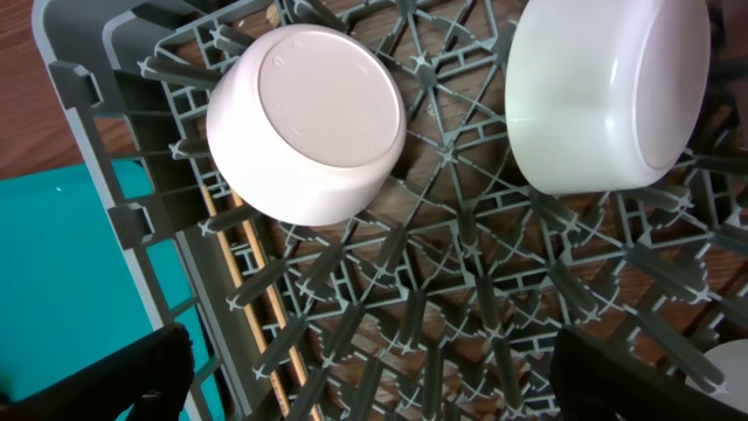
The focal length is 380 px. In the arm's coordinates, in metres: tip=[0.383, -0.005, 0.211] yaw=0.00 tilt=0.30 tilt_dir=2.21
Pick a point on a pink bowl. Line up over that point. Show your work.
Pink bowl: pixel (306, 122)
Where the gripper would land: (419, 204)
Gap right in the image ≈ -0.052 m
Gap up in the image ≈ 0.058 m
Image right, in the arm's axes = (cos(yaw), sin(yaw)) = (cos(0.00), sin(0.00)) = (1.000, 0.000)
Image up, in the arm's axes = (-sin(yaw), cos(yaw)) = (0.000, 1.000)
Move = gap right × image right + gap up × image up = -0.052 × (1.000, 0.000) + 0.058 × (0.000, 1.000) = (-0.052, 0.058) m
Target = tip + move = (0.383, -0.005) + (-0.052, 0.058) = (0.331, 0.053) m
Distance to move = √((-0.052)² + 0.058²) = 0.078 m
Lined up already (within 0.02 m)? 0.078 ≥ 0.02, so no
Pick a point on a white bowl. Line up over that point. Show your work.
White bowl: pixel (608, 94)
Where the gripper would land: (419, 204)
Gap right in the image ≈ 0.082 m
Gap up in the image ≈ 0.070 m
Image right, in the arm's axes = (cos(yaw), sin(yaw)) = (cos(0.00), sin(0.00)) = (1.000, 0.000)
Image up, in the arm's axes = (-sin(yaw), cos(yaw)) = (0.000, 1.000)
Move = gap right × image right + gap up × image up = 0.082 × (1.000, 0.000) + 0.070 × (0.000, 1.000) = (0.082, 0.070) m
Target = tip + move = (0.383, -0.005) + (0.082, 0.070) = (0.465, 0.065) m
Distance to move = √(0.082² + 0.070²) = 0.108 m
Lined up already (within 0.02 m)? 0.108 ≥ 0.02, so no
